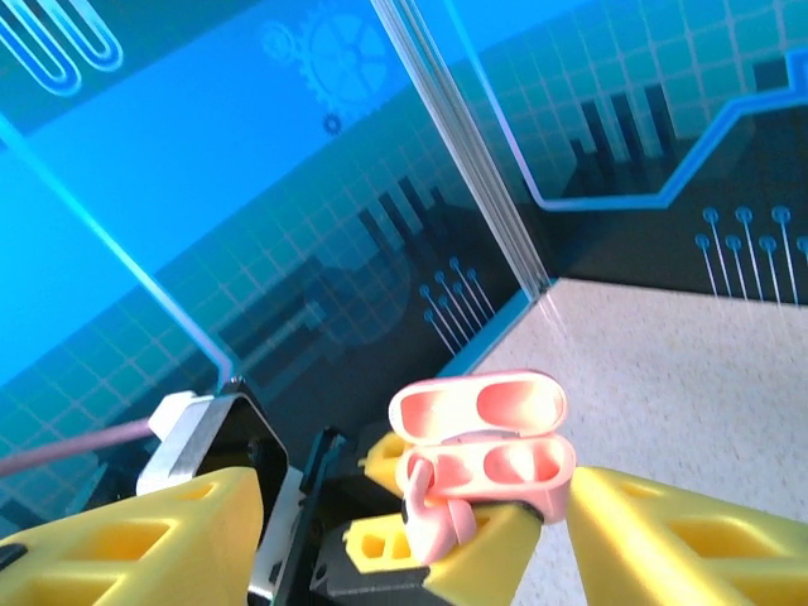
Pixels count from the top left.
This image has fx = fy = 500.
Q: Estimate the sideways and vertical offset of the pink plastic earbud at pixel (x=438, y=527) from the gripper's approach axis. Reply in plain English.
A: The alignment correction needed for the pink plastic earbud at pixel (x=438, y=527) in the gripper frame is 8 millimeters to the right and 50 millimeters down.
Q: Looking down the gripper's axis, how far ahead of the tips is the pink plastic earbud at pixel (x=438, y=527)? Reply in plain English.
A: Moving straight along its axis, the tool tip reaches the level of the pink plastic earbud at pixel (x=438, y=527) after 34 millimeters.
